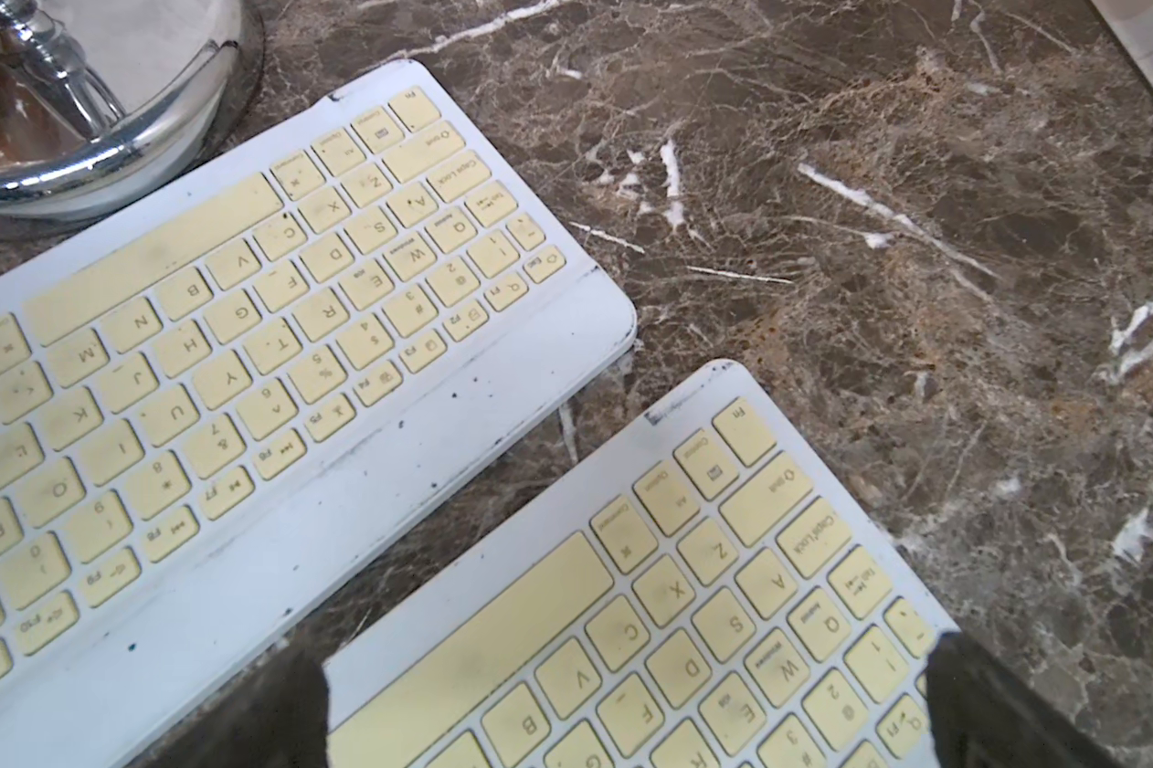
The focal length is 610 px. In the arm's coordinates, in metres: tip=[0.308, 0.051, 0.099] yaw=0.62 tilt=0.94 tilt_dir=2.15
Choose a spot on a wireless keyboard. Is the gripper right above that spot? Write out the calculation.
Wireless keyboard: at (71, 490)
Where the gripper would land: (612, 665)
Error right in the image ≈ -0.157 m
Error up in the image ≈ 0.040 m
Image right, in the arm's axes = (cos(yaw), sin(yaw)) = (cos(0.62), sin(0.62)) = (0.814, 0.581)
Image up, in the arm's axes = (-sin(yaw), cos(yaw)) = (-0.581, 0.814)
Move = error right × image right + error up × image up = -0.157 × (0.814, 0.581) + 0.040 × (-0.581, 0.814) = (-0.151, -0.059) m
Goal = tip + move = (0.308, 0.051) + (-0.151, -0.059) = (0.157, -0.008) m
Length of the move = √((-0.151)² + (-0.059)²) = 0.162 m
Lined up (within 0.02 m)? 0.162 ≥ 0.02, so no
